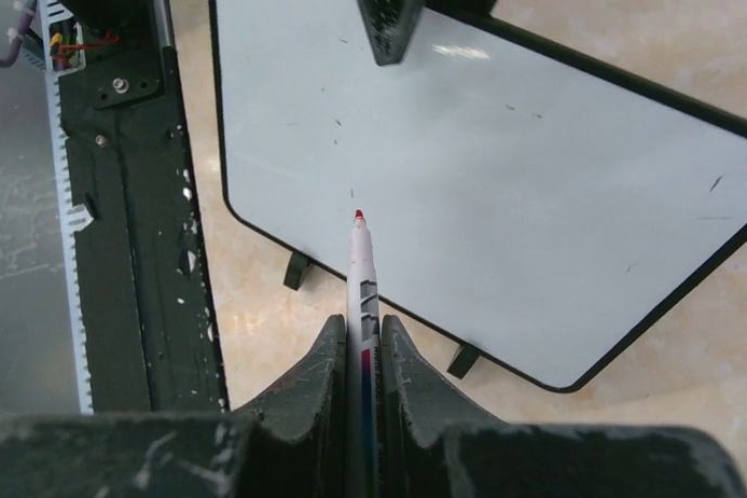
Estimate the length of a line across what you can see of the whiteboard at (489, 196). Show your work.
Physical size ~ 29.7 cm
Endpoints: (216, 73), (692, 288)
Apparent size = sqrt((692 - 216)**2 + (288 - 73)**2) = 522 px
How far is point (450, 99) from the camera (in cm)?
22.6
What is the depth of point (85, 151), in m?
0.43
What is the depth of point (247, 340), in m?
0.39
